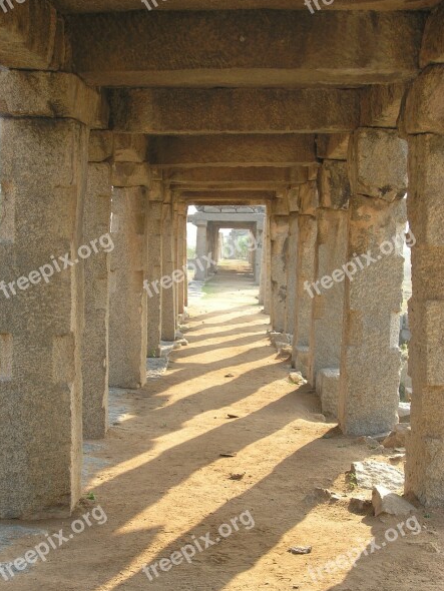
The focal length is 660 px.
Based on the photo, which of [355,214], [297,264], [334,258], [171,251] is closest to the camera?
[355,214]

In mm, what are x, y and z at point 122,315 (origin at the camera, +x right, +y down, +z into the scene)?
(-1590, 313, 10510)

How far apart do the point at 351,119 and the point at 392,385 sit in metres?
3.21

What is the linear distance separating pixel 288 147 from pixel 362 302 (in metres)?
2.77

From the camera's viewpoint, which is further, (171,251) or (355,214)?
(171,251)

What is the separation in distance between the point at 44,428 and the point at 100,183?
345cm

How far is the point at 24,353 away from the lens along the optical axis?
208 inches

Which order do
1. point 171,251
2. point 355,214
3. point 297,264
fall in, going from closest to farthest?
point 355,214, point 297,264, point 171,251

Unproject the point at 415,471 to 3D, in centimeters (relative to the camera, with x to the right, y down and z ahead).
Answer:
(163, 148, 553)

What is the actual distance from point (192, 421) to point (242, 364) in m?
4.82

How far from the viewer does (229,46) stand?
4.97 metres

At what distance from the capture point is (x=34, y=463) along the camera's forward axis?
17.6 feet

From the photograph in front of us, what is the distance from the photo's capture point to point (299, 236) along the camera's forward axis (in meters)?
12.6

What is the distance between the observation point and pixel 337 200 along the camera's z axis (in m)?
9.72

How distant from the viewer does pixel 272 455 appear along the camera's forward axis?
7.58 metres

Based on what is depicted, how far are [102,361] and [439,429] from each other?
4.28m

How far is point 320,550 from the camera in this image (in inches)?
196

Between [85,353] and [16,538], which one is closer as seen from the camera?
[16,538]

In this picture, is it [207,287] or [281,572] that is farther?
[207,287]

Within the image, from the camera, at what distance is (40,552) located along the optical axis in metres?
4.87

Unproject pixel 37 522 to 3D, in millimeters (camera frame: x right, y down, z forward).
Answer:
(-1496, 1842, 5327)

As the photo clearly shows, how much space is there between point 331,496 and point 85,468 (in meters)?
2.60

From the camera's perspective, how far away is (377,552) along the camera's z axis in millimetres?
4868
